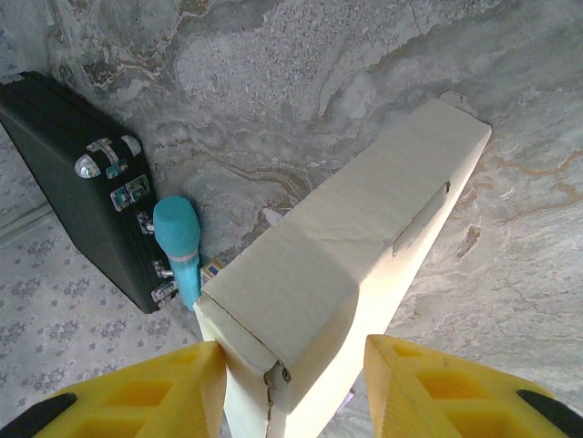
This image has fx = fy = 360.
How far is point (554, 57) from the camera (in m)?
0.119
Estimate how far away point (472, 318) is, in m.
0.210
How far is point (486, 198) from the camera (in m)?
0.162
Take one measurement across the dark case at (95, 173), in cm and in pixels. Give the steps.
Actual size ≈ 33.1 cm
Edges: (34, 72), (170, 298)
Apparent size = sqrt((170 - 34)^2 + (298 - 72)^2) = 264 px
